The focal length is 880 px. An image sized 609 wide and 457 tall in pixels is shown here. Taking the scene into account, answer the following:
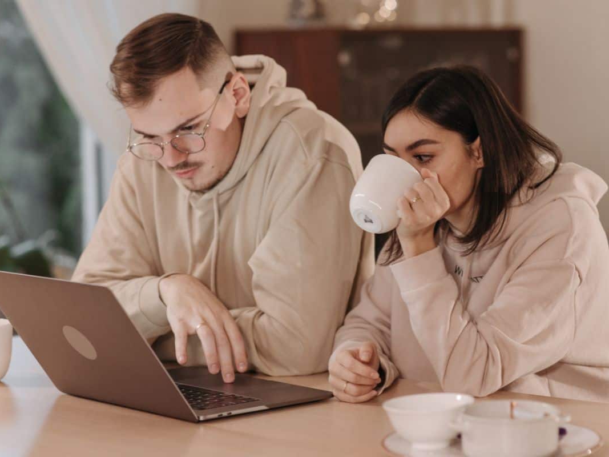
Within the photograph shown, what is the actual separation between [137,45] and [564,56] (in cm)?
244

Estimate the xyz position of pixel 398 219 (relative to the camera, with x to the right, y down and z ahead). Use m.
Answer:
(0.15, -0.01, 1.36)

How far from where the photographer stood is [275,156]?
1661mm

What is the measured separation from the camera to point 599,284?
1.40 meters

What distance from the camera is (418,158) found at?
1453 millimetres

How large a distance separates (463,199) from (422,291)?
0.65 ft

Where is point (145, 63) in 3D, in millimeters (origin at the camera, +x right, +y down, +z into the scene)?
(-279, -289, 1547)

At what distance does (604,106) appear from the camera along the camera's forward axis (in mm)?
3405

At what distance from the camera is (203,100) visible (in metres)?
1.60

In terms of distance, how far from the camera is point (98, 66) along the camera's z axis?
9.97 ft

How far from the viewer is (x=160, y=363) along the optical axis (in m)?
1.18

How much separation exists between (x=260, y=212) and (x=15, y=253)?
62.7 inches

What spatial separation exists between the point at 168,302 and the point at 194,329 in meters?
0.08

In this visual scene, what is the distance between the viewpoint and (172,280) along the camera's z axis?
1.57 m

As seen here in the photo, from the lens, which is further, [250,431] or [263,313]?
[263,313]

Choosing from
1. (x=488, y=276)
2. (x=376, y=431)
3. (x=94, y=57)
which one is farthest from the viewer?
(x=94, y=57)

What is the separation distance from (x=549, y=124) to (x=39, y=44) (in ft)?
6.70

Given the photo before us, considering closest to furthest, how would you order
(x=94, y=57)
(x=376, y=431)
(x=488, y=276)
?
(x=376, y=431)
(x=488, y=276)
(x=94, y=57)

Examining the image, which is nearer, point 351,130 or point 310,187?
point 310,187

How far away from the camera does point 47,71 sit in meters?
3.34

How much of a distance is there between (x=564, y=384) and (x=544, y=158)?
379 millimetres

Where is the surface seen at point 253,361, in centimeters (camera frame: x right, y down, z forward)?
(-9, 23, 155)

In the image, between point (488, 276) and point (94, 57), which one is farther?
point (94, 57)
